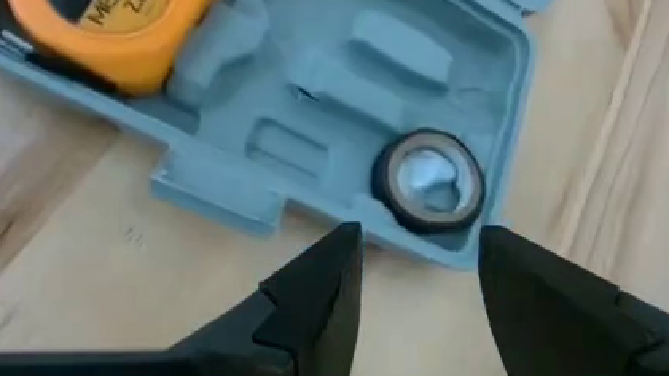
Prompt: So is the surface at (117, 298) further from the camera than 10 cm, would you say?
Response: yes

Prompt: Which lies at a shorter distance from the camera: the surface at (411, 262) or the surface at (174, 184)?
Response: the surface at (174, 184)

Prompt: How far does the surface at (226, 281) lie from the point of view of this shot?
Response: 19.4 cm

Prompt: Find the distance between the surface at (168, 16) and the camera.
Response: 18.0 cm

Prompt: Estimate the distance between the camera and the surface at (319, 115).
Response: 20.9 cm

Prompt: Camera-to-surface at (58, 29) range?
Response: 17.0 cm

